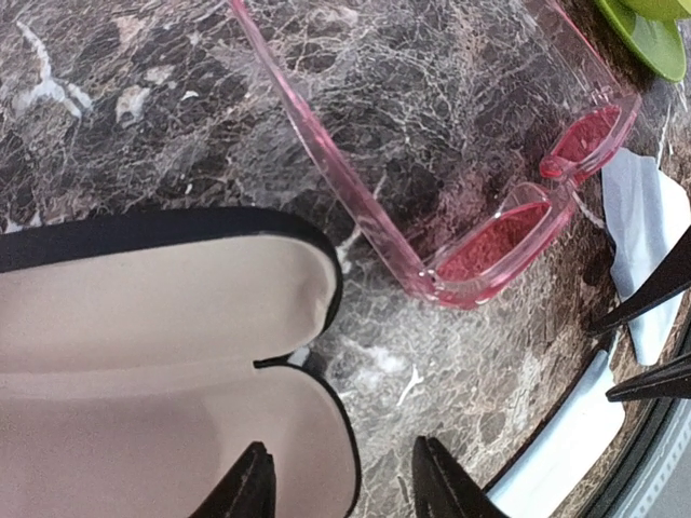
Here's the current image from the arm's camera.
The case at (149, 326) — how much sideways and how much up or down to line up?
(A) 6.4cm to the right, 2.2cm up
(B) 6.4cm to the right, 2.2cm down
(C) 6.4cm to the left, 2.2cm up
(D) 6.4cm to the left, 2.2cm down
(C) 6.4cm to the left, 2.2cm up
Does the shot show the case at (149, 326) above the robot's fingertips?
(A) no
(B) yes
(B) yes
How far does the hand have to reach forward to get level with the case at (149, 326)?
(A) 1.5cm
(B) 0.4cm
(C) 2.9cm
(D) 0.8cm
(C) 2.9cm
